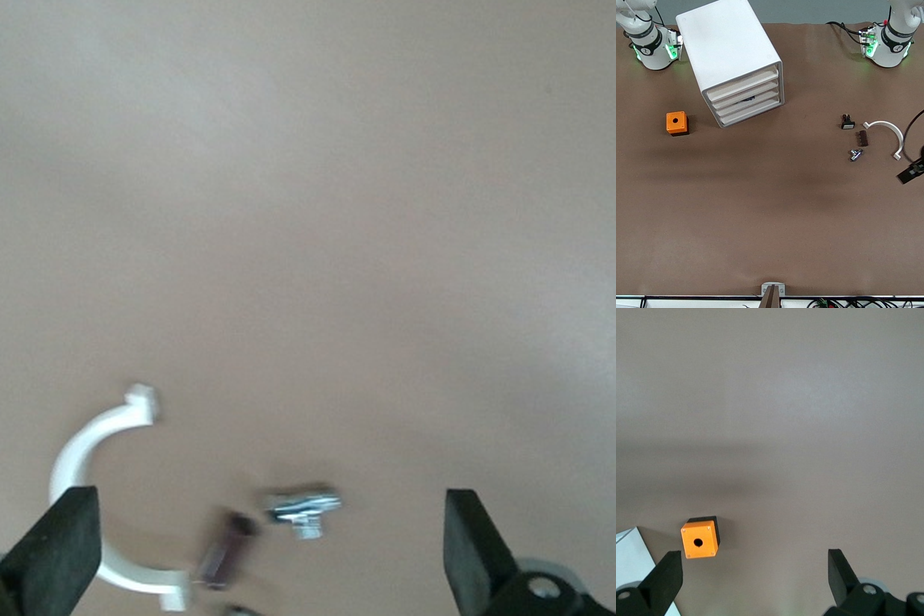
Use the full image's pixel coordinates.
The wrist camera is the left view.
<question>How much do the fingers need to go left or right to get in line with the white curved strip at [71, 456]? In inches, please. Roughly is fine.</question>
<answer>Left 7 in.</answer>
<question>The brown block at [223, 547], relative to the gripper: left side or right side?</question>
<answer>Left.</answer>
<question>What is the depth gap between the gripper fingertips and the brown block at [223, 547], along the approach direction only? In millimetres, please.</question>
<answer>Approximately 310 mm.</answer>
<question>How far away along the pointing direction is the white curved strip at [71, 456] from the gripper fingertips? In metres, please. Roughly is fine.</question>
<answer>Approximately 0.32 m.</answer>
